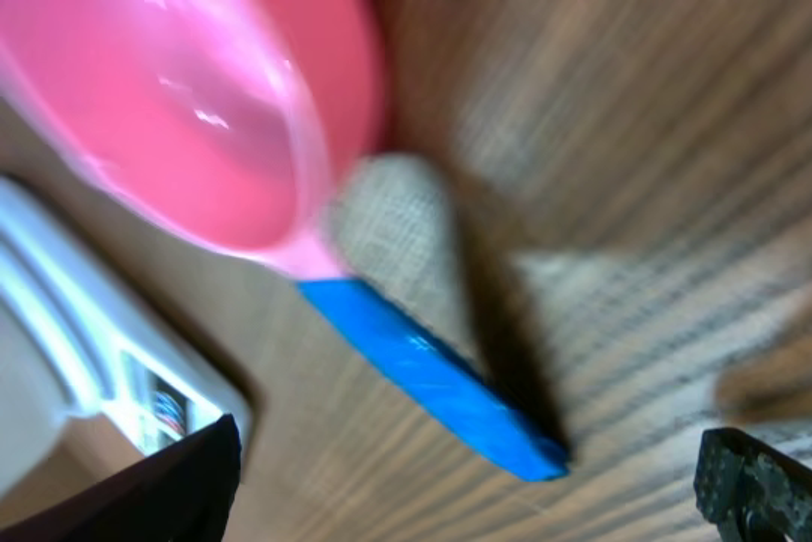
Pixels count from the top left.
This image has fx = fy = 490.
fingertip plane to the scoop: 4.2 cm
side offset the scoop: left: 6.2 cm
